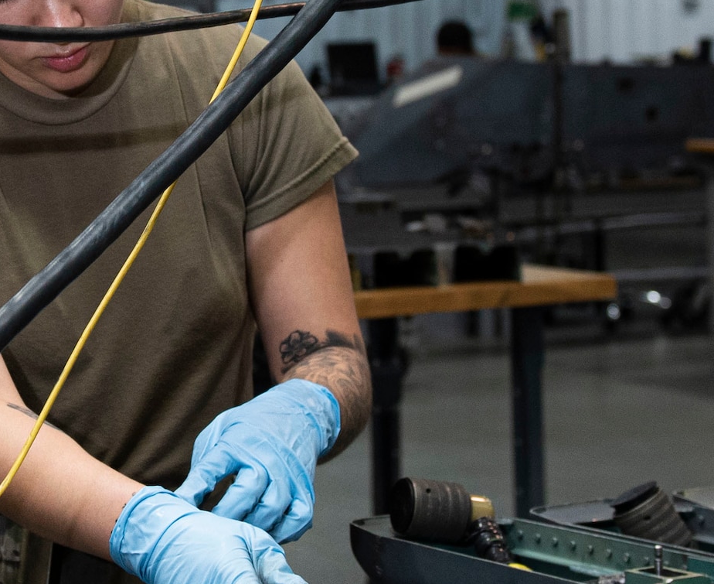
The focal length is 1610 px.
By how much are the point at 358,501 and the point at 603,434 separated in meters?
0.92

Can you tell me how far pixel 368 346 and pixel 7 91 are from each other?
1.78 metres

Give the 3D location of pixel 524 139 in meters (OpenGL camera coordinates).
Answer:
(0.63, 0.57, -6.08)

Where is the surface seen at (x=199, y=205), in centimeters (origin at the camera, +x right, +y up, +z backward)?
(-12, 7, -126)

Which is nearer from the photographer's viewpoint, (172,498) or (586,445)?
(172,498)

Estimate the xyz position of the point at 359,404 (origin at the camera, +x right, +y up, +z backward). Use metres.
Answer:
(0.00, -0.09, -1.32)

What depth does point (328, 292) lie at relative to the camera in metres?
1.34

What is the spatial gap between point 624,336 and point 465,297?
12.1ft

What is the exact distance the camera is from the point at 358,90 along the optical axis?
733cm

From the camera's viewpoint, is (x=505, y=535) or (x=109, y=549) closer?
(x=109, y=549)

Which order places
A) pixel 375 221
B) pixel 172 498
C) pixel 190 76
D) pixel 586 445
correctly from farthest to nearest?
pixel 586 445
pixel 375 221
pixel 190 76
pixel 172 498

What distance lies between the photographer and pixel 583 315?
6.60 meters

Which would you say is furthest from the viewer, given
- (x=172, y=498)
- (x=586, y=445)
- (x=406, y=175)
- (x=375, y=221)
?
(x=406, y=175)

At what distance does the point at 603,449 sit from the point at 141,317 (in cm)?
332

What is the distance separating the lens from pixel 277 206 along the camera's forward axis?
50.7 inches

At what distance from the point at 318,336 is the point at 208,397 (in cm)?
11

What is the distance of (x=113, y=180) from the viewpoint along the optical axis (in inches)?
49.0

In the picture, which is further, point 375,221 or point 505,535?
point 375,221

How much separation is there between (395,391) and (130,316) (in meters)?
1.59

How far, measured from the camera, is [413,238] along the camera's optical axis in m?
2.86

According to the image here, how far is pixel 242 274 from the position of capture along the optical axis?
51.5 inches

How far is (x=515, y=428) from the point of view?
2868 mm

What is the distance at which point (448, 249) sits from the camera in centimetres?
279
